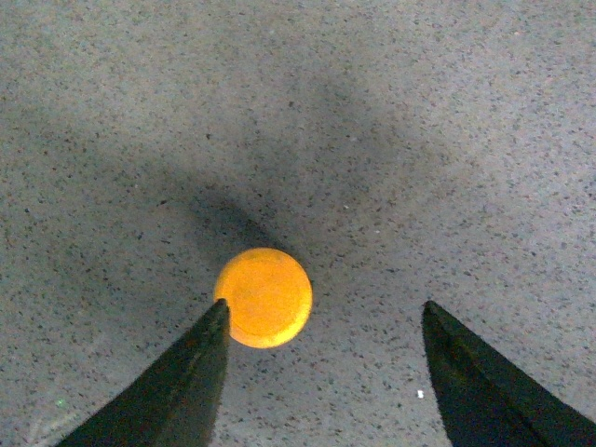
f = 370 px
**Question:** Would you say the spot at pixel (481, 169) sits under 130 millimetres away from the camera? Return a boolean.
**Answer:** false

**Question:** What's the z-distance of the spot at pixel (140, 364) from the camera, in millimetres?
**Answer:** The camera is 208 millimetres from the spot at pixel (140, 364).

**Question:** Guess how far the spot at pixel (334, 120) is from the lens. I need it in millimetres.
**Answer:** Looks like 237 millimetres.

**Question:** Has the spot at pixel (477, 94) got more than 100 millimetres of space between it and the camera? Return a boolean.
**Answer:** true

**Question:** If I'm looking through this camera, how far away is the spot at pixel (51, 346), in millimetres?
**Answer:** Maybe 210 millimetres.

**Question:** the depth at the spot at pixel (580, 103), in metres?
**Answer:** Around 0.239 metres.

